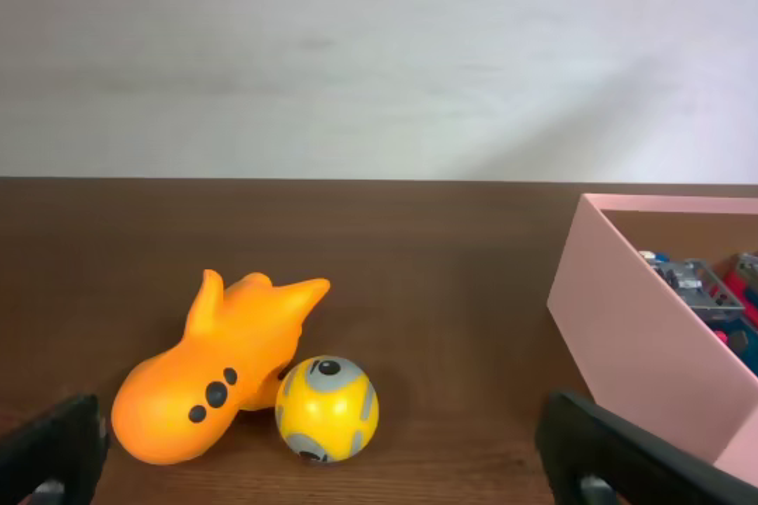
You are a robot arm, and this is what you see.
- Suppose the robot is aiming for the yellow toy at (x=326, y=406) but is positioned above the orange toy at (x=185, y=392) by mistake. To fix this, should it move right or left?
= right
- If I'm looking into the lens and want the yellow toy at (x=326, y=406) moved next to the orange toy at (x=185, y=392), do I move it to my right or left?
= right
